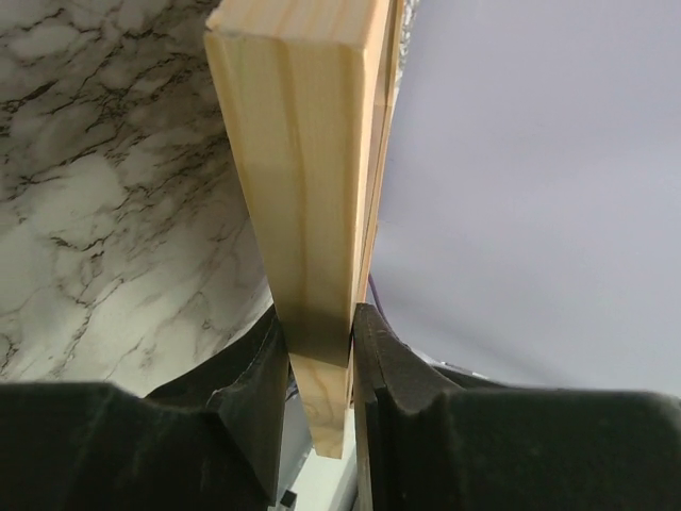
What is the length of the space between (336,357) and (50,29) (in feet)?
0.480

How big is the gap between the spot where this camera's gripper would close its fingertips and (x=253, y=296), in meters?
0.241

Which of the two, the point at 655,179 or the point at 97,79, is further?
the point at 655,179

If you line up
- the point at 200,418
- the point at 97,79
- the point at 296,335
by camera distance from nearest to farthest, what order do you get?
the point at 200,418 → the point at 296,335 → the point at 97,79

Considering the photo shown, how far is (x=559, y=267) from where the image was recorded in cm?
72.7

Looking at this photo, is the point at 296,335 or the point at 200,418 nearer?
the point at 200,418

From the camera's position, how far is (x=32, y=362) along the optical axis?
0.176m

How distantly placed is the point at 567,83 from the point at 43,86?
25.48 inches

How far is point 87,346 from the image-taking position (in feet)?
0.666

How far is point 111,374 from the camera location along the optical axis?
226mm

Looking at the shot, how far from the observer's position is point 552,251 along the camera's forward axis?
0.717 meters

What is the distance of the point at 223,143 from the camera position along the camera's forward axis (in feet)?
0.837

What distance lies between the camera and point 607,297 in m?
0.725

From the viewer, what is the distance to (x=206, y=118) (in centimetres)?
23.1

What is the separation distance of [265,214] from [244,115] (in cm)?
2.4

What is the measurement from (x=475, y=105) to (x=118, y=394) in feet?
2.292

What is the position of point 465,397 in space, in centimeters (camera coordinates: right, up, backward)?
(1.0, -1.1, -3.3)

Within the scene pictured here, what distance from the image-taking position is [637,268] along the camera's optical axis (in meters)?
0.684

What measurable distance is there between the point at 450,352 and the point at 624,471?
91.6 cm

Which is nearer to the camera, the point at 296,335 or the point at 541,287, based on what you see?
the point at 296,335

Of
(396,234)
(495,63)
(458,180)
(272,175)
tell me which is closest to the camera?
(272,175)

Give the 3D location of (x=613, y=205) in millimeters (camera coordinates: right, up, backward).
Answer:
(425, 86, -649)

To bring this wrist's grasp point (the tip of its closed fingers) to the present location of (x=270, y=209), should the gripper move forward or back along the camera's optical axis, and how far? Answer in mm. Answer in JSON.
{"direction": "back", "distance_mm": 66}

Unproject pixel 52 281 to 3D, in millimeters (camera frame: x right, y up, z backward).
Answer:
(-121, -9, -172)

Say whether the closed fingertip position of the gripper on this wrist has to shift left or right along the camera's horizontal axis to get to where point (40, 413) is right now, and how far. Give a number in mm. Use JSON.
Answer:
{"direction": "left", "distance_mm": 17}

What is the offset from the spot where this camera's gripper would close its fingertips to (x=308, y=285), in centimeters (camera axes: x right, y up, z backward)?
(-0.3, 1.2, 4.3)

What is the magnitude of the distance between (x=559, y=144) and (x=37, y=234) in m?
0.673
